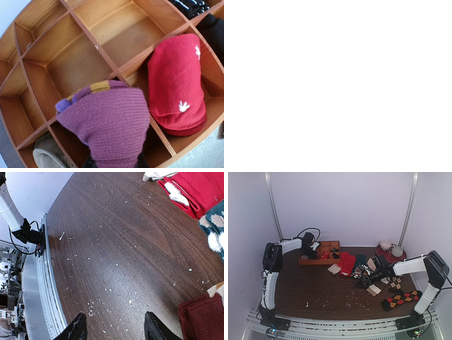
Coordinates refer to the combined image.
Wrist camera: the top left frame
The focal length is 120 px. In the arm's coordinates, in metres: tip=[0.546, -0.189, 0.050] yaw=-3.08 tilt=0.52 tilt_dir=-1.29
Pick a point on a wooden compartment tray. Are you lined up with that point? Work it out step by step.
Wooden compartment tray: pixel (87, 35)
Where the gripper would land: (121, 133)
Offset right in the picture ≈ -0.023 m
Offset up in the picture ≈ 0.099 m
Picture right, in the arm's axes = (cos(yaw), sin(yaw)) = (cos(-3.08), sin(-3.08)) = (-0.998, -0.062)
Picture up, in the arm's axes = (-sin(yaw), cos(yaw)) = (0.062, -0.998)
Move = offset right × picture right + offset up × picture up = -0.023 × (-0.998, -0.062) + 0.099 × (0.062, -0.998) = (0.029, -0.097) m
Target = tip + move = (0.546, -0.189) + (0.029, -0.097) = (0.575, -0.286) m
Length of the move = √(0.029² + (-0.097)²) = 0.101 m
Lined up (within 0.02 m)? 0.101 ≥ 0.02, so no
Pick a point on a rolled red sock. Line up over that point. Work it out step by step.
Rolled red sock: pixel (176, 94)
Where the gripper would land: (121, 133)
Offset right in the picture ≈ 0.048 m
Offset up in the picture ≈ 0.045 m
Picture right, in the arm's axes = (cos(yaw), sin(yaw)) = (cos(-3.08), sin(-3.08)) = (-0.998, -0.062)
Picture up, in the arm's axes = (-sin(yaw), cos(yaw)) = (0.062, -0.998)
Move = offset right × picture right + offset up × picture up = 0.048 × (-0.998, -0.062) + 0.045 × (0.062, -0.998) = (-0.045, -0.048) m
Target = tip + move = (0.546, -0.189) + (-0.045, -0.048) = (0.501, -0.237) m
Length of the move = √((-0.045)² + (-0.048)²) = 0.066 m
Already lined up (within 0.02 m)? 0.066 ≥ 0.02, so no
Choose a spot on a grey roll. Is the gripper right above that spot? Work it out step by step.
Grey roll: pixel (47, 154)
Where the gripper would land: (121, 133)
Offset right in the picture ≈ -0.071 m
Offset up in the picture ≈ -0.017 m
Picture right, in the arm's axes = (cos(yaw), sin(yaw)) = (cos(-3.08), sin(-3.08)) = (-0.998, -0.062)
Picture up, in the arm's axes = (-sin(yaw), cos(yaw)) = (0.062, -0.998)
Move = offset right × picture right + offset up × picture up = -0.071 × (-0.998, -0.062) + (-0.017) × (0.062, -0.998) = (0.070, 0.021) m
Target = tip + move = (0.546, -0.189) + (0.070, 0.021) = (0.616, -0.168) m
Length of the move = √(0.070² + 0.021²) = 0.073 m
Lined up (within 0.02 m)? 0.073 ≥ 0.02, so no
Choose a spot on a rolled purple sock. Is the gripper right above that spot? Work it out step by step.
Rolled purple sock: pixel (108, 122)
Where the gripper would land: (121, 133)
Offset right in the picture ≈ 0.002 m
Offset up in the picture ≈ 0.031 m
Picture right, in the arm's axes = (cos(yaw), sin(yaw)) = (cos(-3.08), sin(-3.08)) = (-0.998, -0.062)
Picture up, in the arm's axes = (-sin(yaw), cos(yaw)) = (0.062, -0.998)
Move = offset right × picture right + offset up × picture up = 0.002 × (-0.998, -0.062) + 0.031 × (0.062, -0.998) = (0.000, -0.031) m
Target = tip + move = (0.546, -0.189) + (0.000, -0.031) = (0.546, -0.220) m
Length of the move = √(0.000² + (-0.031)²) = 0.031 m
Lined up (within 0.02 m)? 0.031 ≥ 0.02, so no
